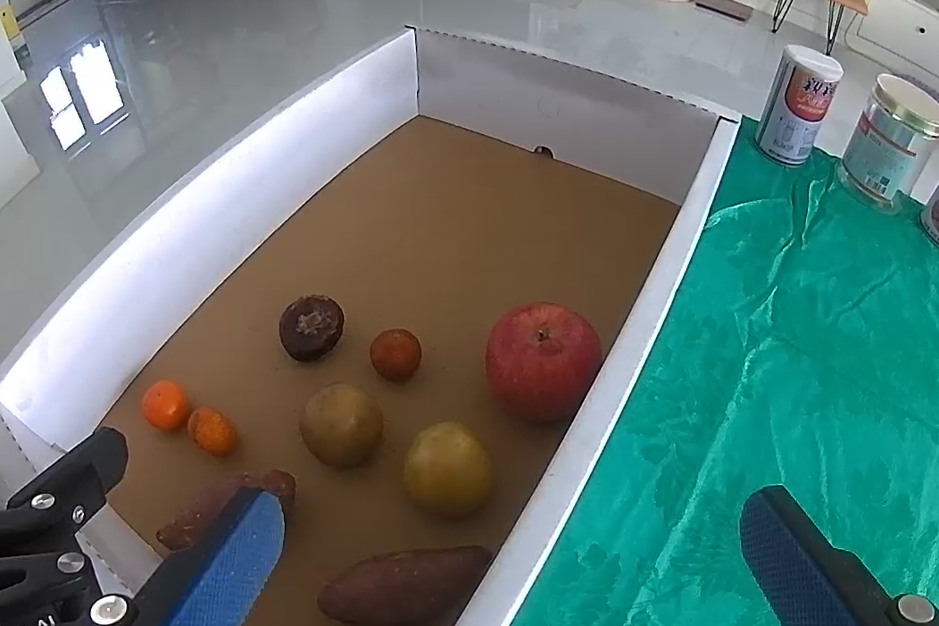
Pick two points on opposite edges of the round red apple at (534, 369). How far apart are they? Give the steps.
True size ≈ 6.6 cm
Edge pixels: (512, 412), (567, 309)
Apparent size = √((567 − 512)² + (412 − 309)²) = 117 px
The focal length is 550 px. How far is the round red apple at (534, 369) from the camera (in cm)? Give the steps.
Depth = focal length × true size ÷ apparent size = 550 × 6.6 ÷ 117 = 31.0 cm
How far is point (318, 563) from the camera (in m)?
0.274
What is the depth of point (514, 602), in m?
0.183
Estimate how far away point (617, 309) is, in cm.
38.5
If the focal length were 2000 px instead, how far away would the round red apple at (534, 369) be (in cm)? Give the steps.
Depth = focal length × true size ÷ apparent size = 2000 × 6.6 ÷ 117 = 112.8 cm
